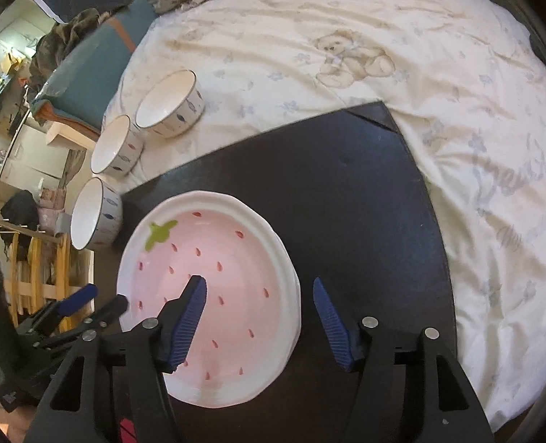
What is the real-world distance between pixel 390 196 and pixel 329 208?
0.057 m

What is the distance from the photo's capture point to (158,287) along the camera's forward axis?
204 millimetres

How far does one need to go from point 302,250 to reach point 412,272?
99 mm

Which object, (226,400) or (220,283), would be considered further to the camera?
(220,283)

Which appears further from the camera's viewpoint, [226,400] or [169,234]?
[169,234]

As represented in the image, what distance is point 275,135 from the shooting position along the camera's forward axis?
230 mm

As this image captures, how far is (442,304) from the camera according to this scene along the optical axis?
138 mm

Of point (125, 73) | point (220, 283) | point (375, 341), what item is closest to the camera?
point (375, 341)

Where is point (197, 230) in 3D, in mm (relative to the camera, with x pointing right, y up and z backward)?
(-70, -9, -200)

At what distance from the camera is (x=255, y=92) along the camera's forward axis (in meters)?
0.259

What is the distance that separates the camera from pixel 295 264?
189 millimetres

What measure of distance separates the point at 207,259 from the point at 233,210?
0.057 meters

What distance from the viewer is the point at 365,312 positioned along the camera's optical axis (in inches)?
6.31

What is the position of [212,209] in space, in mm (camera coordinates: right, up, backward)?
(-52, 11, -186)

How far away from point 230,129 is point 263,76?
9.9cm

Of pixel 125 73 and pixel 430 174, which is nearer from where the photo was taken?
pixel 430 174

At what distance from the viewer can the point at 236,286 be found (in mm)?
180

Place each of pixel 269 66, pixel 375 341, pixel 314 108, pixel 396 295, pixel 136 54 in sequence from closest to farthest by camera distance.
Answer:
pixel 375 341, pixel 396 295, pixel 314 108, pixel 269 66, pixel 136 54

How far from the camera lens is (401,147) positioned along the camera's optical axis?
18.2 cm

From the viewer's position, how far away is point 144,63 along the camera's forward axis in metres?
0.404

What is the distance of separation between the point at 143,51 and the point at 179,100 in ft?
1.707

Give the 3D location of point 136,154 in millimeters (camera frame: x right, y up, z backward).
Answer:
(-212, 107, -290)

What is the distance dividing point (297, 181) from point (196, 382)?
21.1 cm
